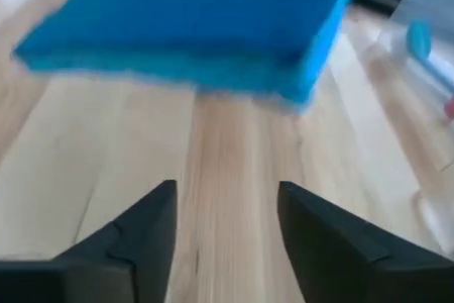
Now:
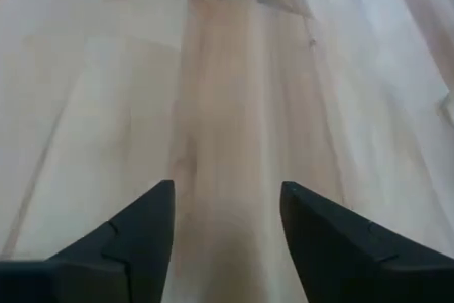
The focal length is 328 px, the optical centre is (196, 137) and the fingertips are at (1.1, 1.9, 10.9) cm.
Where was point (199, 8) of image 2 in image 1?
[201, 107]
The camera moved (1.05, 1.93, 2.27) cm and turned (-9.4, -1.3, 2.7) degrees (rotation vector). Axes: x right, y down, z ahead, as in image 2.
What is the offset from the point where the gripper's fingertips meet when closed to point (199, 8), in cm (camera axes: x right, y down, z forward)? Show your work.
In image 1: (201, 107)
Lens distortion: small
Corrected for the turn = (201, 107) rotated by (9.4, 1.3, -2.7) degrees = (206, 51)
Parallax in y = 51 - 8 = 43 px
Pixels from centre = 51 - 137 = -86 px
Depth = (focal length · move down - pixels from centre · move ahead) / parallax = (328 · 1.93 - (-86) · 2.27) / 43 = (633.04 - (-195.22)) / 43 = 828.26 / 43 = 19.3 cm
Right of the camera = (x - centre x) · depth / focal length = (199 - 196) · 19.3 / 328 = 0.2 cm
Down from the camera = (y - centre y) · depth / focal length = (8 - 137) · 19.3 / 328 = -7.6 cm
Offset = (right, down, depth) - fingertips = (0.2, -7.6, 19.3) - (1.1, 1.9, 10.9) = (-0.9, -9.5, 8.4) cm
Between the fingers? no
